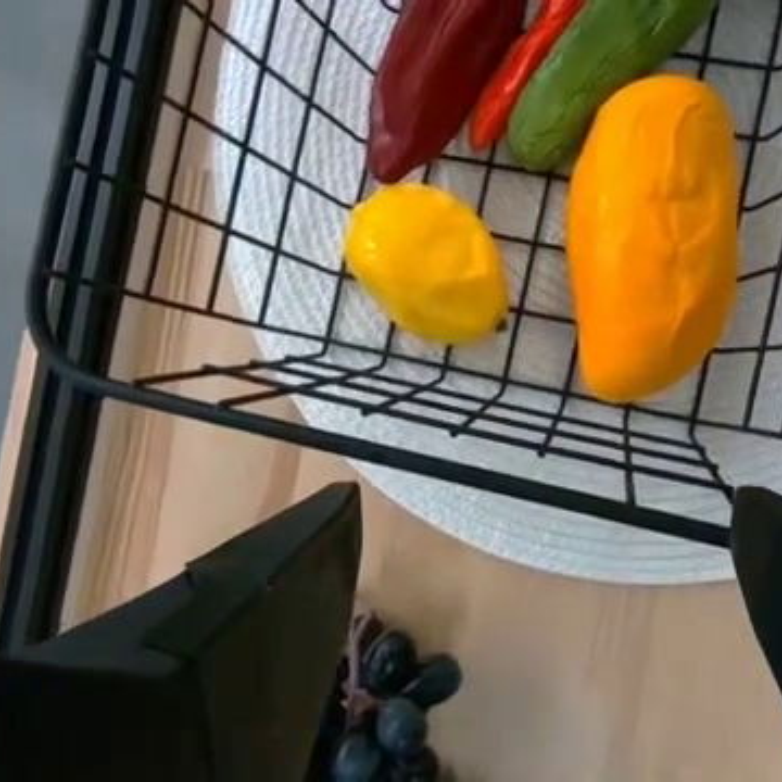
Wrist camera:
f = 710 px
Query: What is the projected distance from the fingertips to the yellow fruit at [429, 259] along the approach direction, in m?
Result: 0.154 m.
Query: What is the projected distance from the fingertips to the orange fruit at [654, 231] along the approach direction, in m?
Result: 0.134 m.
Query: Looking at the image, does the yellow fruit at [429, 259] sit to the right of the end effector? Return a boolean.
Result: False
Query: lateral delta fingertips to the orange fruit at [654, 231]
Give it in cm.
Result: Right: 4.0 cm.
